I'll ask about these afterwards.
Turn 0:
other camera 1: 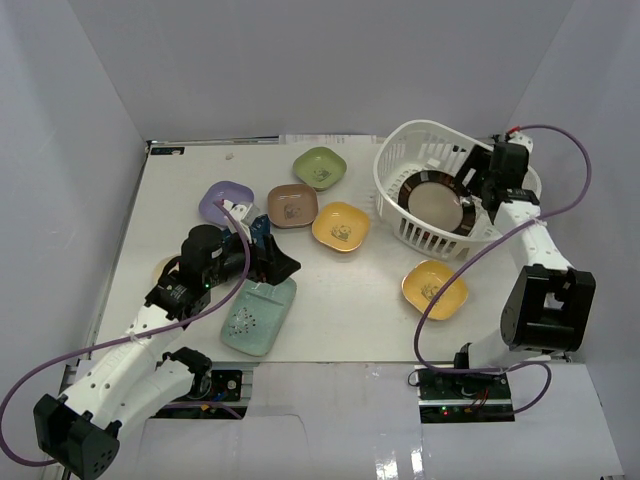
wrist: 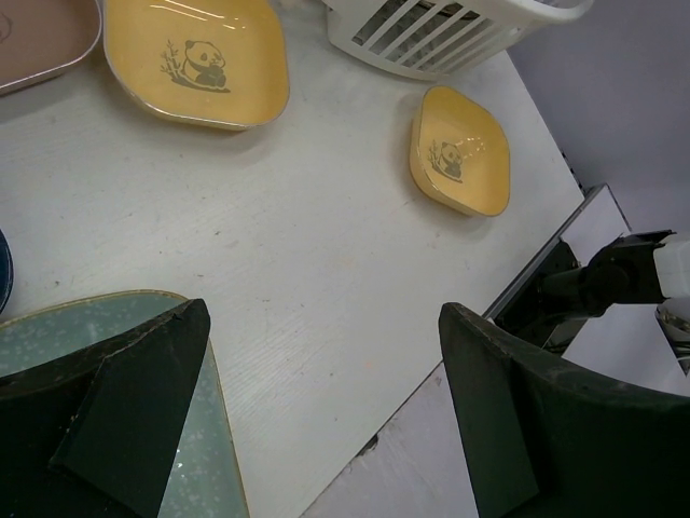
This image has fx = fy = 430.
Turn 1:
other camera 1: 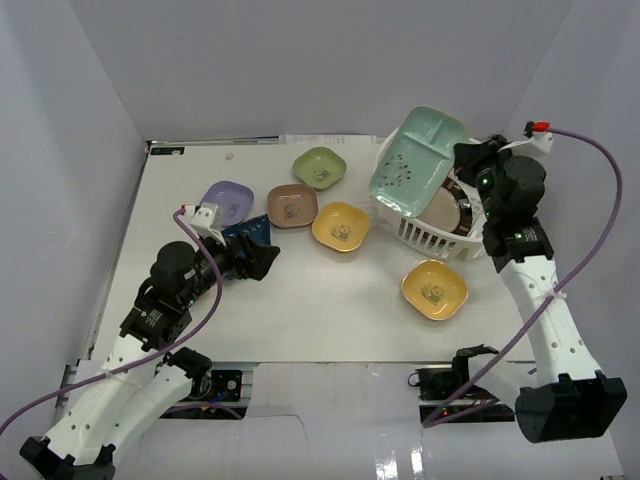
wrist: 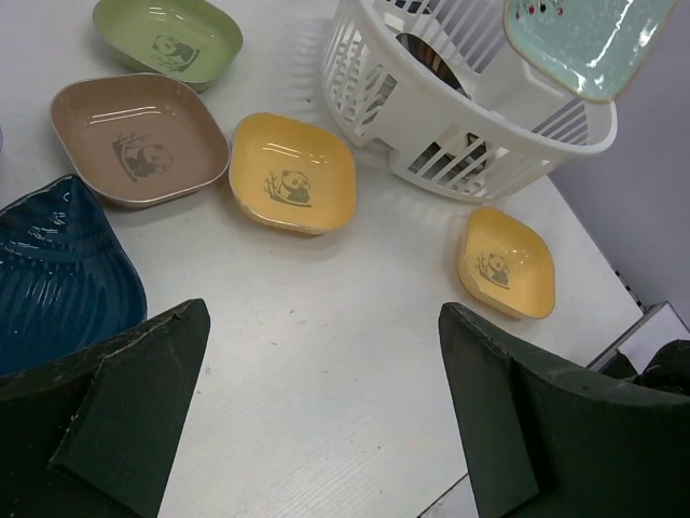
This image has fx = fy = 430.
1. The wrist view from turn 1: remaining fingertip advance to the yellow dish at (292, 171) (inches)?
Roughly 12.4 inches.
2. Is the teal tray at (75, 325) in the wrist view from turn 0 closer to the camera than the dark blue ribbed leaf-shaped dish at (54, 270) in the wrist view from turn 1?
Yep.
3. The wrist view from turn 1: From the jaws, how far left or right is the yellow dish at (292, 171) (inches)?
Left by 1.9 inches.
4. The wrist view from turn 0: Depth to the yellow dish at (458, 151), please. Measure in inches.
Roughly 20.5 inches.
